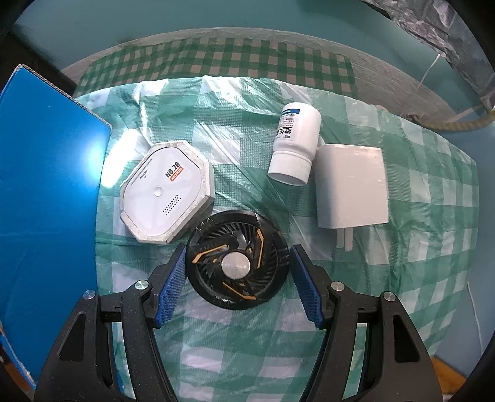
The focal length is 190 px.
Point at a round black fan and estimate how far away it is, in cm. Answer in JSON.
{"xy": [238, 258], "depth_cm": 9.6}
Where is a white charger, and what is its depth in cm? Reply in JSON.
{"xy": [352, 186], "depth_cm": 9.7}
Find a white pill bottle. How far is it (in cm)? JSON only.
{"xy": [295, 144], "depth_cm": 10.2}
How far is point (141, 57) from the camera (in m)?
0.510
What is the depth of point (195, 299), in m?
0.121
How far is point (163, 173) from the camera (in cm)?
10.9
